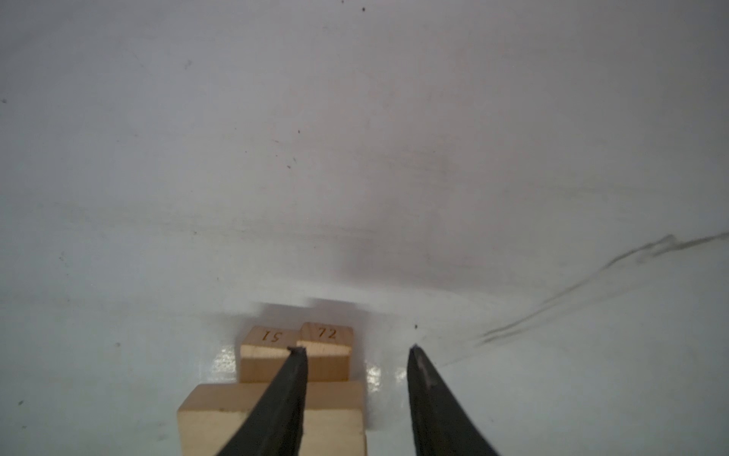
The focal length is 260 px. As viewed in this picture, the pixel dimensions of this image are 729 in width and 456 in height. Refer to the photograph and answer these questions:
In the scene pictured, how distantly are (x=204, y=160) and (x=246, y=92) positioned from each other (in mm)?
35

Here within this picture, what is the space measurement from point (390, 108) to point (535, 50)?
64 millimetres

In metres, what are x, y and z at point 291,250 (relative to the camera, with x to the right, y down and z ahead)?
(-0.031, 0.015, 0.121)

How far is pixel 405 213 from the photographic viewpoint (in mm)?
117

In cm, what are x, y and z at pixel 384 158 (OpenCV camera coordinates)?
(1.2, -2.4, 11.5)

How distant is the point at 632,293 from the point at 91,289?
260 millimetres

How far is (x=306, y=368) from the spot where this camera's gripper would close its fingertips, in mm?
18

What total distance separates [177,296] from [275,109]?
0.098 m

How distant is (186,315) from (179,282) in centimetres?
1.6

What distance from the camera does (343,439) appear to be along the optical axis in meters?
0.100

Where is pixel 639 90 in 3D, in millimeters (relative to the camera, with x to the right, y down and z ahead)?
(120, -49, 107)

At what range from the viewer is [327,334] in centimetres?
11.8

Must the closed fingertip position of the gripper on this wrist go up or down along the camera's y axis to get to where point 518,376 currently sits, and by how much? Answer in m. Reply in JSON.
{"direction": "down", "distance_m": 0.023}

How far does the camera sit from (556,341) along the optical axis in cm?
12.2

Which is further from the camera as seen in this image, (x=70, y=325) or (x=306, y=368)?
(x=70, y=325)

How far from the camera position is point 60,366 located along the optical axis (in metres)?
0.134

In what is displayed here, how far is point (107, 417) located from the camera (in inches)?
5.37

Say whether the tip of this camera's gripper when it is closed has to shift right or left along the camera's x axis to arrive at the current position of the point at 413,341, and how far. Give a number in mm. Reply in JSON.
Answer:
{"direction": "right", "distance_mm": 29}

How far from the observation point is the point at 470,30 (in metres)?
0.107

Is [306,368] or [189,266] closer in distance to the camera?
[306,368]

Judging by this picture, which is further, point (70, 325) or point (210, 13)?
point (70, 325)

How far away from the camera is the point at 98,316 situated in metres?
0.129

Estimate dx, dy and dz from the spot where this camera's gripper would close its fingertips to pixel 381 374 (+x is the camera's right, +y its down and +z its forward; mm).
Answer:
(14, 24, 33)

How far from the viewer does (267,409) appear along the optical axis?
0.215 feet

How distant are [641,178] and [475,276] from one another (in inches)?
3.19
